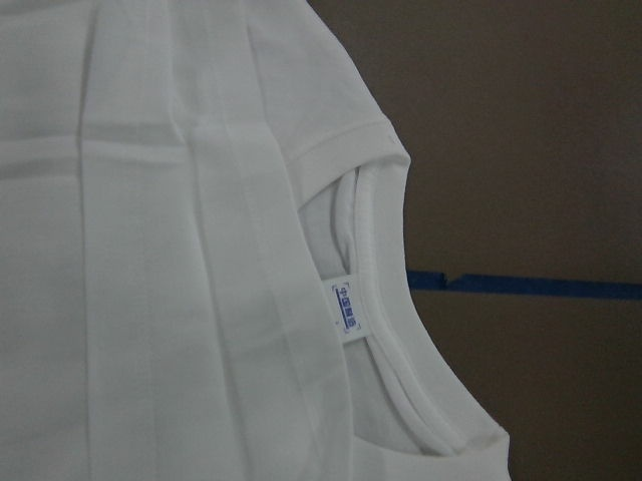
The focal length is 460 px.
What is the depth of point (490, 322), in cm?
24.4
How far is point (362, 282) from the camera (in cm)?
22.4
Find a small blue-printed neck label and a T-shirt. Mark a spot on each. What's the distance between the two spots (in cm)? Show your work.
Small blue-printed neck label: at (344, 295), depth ≈ 22.0 cm
T-shirt: at (211, 323), depth ≈ 19.9 cm
Offset in the image plane ≈ 5.9 cm
Depth offset = 22.0 − 19.9 = 2.1 cm
Distance = √(offset in the image plane² + depth offset²) = √(5.9² + 2.1²) = 6.3 cm
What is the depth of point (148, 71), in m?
0.224
